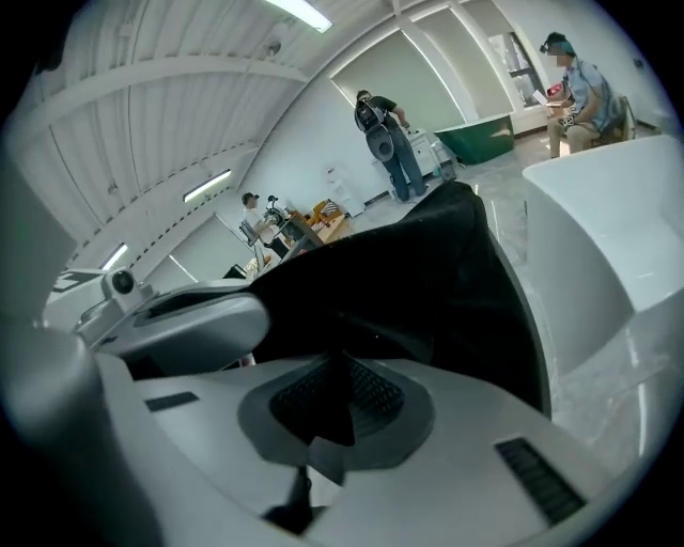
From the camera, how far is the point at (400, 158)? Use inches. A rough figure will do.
The point at (400, 158) sits about 76 inches away.
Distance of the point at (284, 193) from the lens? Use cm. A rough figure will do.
I'd say 386 centimeters.
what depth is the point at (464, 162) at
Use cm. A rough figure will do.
Around 193 centimeters.
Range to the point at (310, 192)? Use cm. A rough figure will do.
365 centimeters.
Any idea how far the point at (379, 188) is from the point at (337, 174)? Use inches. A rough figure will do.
Looks like 37 inches.
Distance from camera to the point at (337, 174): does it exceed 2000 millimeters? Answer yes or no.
Yes
